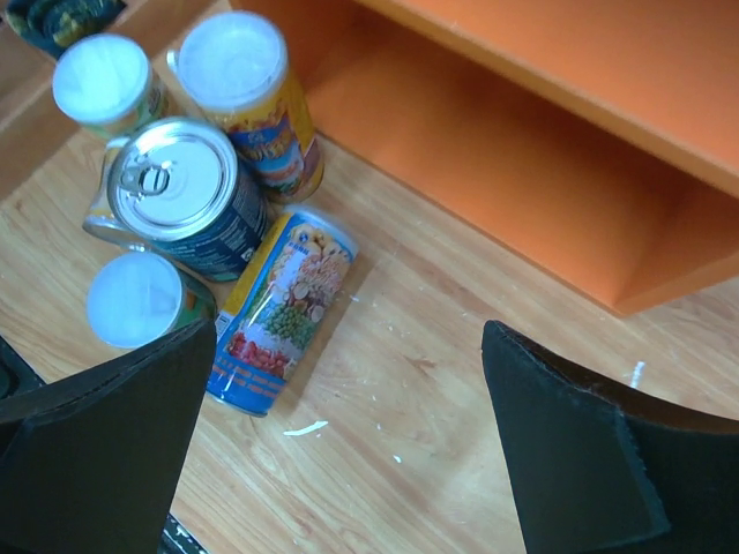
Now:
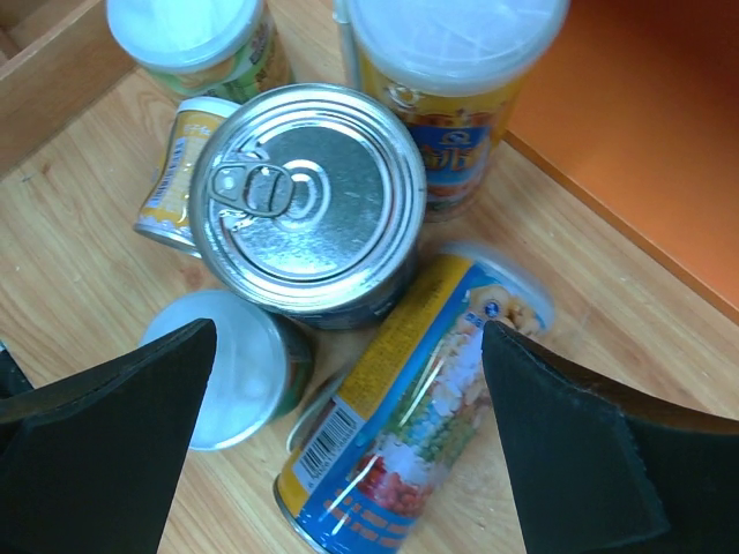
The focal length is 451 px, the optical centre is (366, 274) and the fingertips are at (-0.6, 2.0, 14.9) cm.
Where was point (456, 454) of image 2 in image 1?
[304, 339]
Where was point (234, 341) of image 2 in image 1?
[149, 282]
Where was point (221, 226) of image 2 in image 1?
[127, 201]
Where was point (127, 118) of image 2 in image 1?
[76, 163]
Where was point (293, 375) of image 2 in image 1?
[192, 302]
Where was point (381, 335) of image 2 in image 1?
[246, 268]
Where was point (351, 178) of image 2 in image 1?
[197, 166]
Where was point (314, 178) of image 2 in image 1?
[177, 169]
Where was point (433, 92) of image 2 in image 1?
[227, 114]
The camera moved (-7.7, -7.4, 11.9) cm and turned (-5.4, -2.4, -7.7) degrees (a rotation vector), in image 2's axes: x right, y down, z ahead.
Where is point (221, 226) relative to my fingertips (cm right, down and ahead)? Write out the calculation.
Same point in image 1: (127, 201)
Lens distortion: small
With the camera's turn undone = (127, 201) rotated by (5.4, 2.4, 7.7) degrees = (160, 128)
Shift in y = 128 − 226 = -98 px
Pixels from centre = 128 − 274 = -146 px
Depth = (focal length × move down − pixels from centre × move ahead) / shift = (451 × (-7.4) − (-146) × 11.9) / (-98) = (-3337.4 − (-1737.4)) / (-98) = -1600 / (-98) = 16.3 cm
Right of the camera = (x − centre x) × depth / focal length = (221 − 366) × 16.3 / 451 = -5.2 cm
Down from the camera = (y − centre y) × depth / focal length = (226 − 274) × 16.3 / 451 = -1.7 cm
Offset = (right, down, depth) − fingertips = (-5.2, -1.7, 16.3) − (-0.6, 2.0, 14.9) = (-4.6, -3.7, 1.4) cm
Would closing now pinch that exact spot? no
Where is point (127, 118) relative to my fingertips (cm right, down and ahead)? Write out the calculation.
Same point in image 1: (76, 163)
Lens distortion: small
With the camera's turn undone = (76, 163) rotated by (5.4, 2.4, 7.7) degrees = (114, 83)
Shift in y = 83 − 118 = -35 px
Pixels from centre = 83 − 274 = -191 px
Depth = (focal length × move down − pixels from centre × move ahead) / shift = (451 × (-7.4) − (-191) × 11.9) / (-35) = (-3337.4 − (-2272.9)) / (-35) = -1064.5 / (-35) = 30.4 cm
Right of the camera ≈ -16.3 cm
Down from the camera ≈ -10.6 cm
Offset = (right, down, depth) − fingertips = (-16.3, -10.6, 30.4) − (-0.6, 2.0, 14.9) = (-15.7, -12.6, 15.5) cm
Would closing now pinch that exact spot? no
